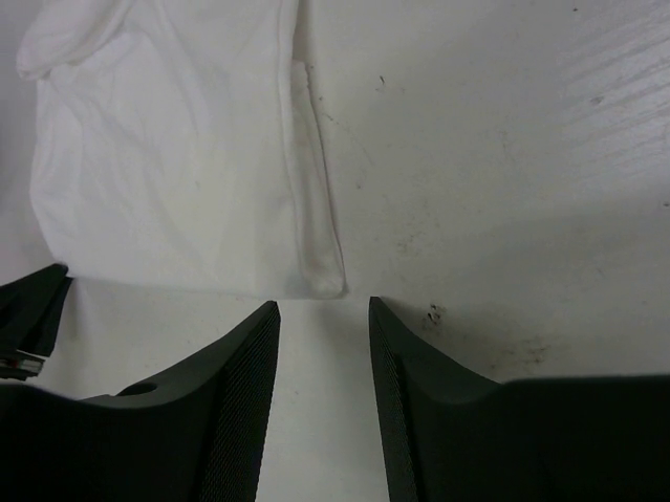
Q: Depth to the camisole at 169,156, please. No need to be exact.
A: 231 mm.
Q: distance camera pixel 208,193
No need to be exact.
A: The depth is 211 mm.
Q: What depth does the camera see pixel 593,315 at? No need to be exact.
A: Roughly 104 mm from the viewpoint.
Q: Is distance camera to pixel 531,19 smaller than 70 mm?
A: Nope.
Q: For the log: distance between the camisole at 169,156 and pixel 444,17? No need to be exact.
A: Straight line: 168 mm.
Q: Where along the depth axis is pixel 233,245, counting from the camera? No need to be exact.
A: Depth: 203 mm.
Q: nearer the camera? pixel 264,251 or pixel 444,17
A: Closer: pixel 444,17
Q: Can you measure pixel 233,245 to pixel 208,193? No need to be exact.
A: Around 32 mm.
